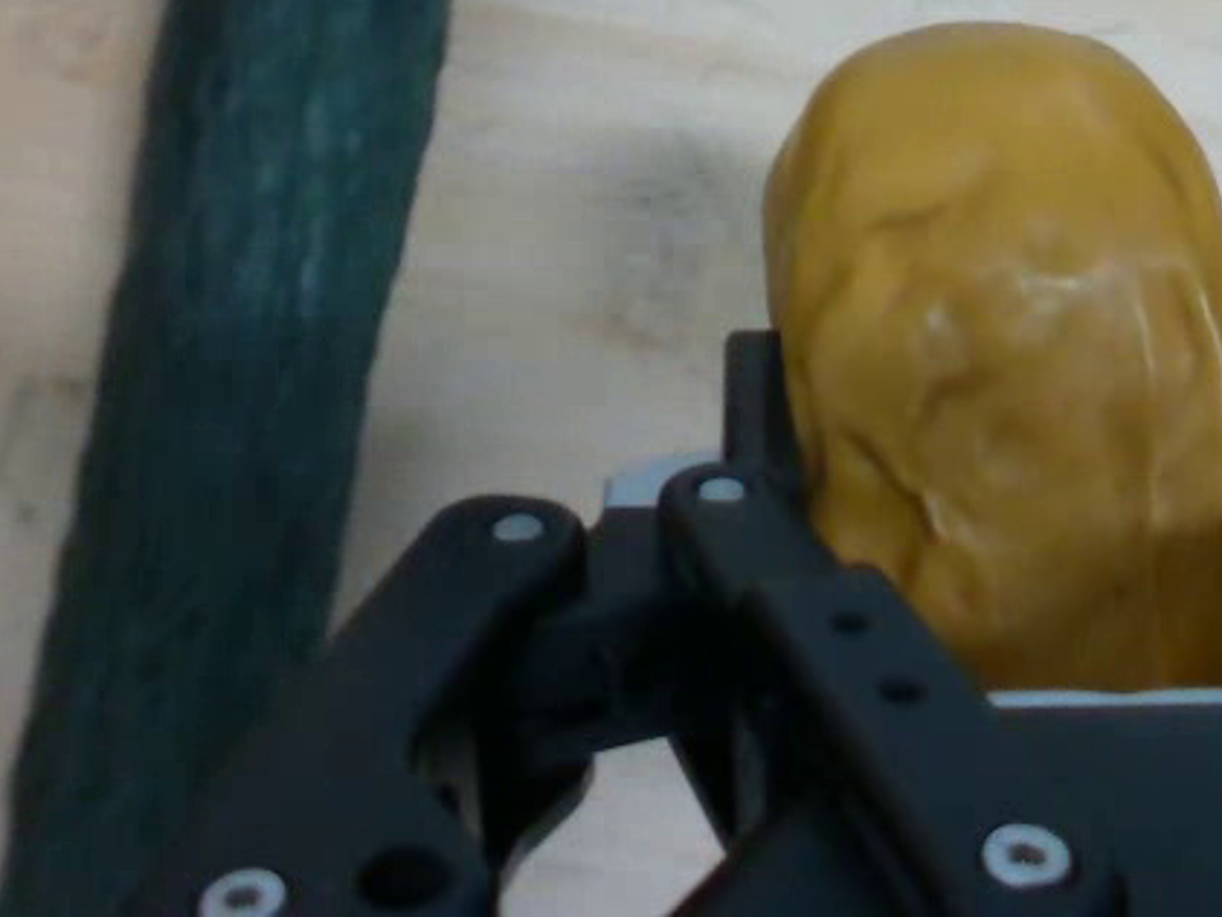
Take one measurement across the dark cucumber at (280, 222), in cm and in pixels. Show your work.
Physical span ≈ 3.6 cm
Endpoints: (134, 192), (402, 247)
Span in pixels = √((402 - 134)² + (247 - 192)²) = 274 px
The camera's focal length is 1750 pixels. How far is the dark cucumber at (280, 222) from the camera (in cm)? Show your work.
Distance = focal length · physical span / span in pixels = 1750 · 3.6 / 274 = 23.0 cm
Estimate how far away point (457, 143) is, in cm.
26.2
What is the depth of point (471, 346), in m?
0.255
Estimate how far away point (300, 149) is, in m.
0.233
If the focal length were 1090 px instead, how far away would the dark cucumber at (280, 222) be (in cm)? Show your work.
Distance = focal length · physical span / span in pixels = 1090 · 3.6 / 274 = 14.3 cm
